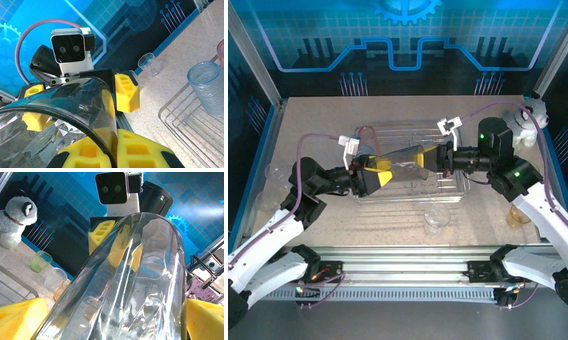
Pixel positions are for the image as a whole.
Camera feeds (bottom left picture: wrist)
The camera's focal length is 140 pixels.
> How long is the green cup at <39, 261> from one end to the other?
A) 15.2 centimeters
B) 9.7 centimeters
B
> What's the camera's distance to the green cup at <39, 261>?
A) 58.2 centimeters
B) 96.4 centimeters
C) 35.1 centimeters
A
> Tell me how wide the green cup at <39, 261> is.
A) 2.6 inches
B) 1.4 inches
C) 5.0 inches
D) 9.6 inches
A
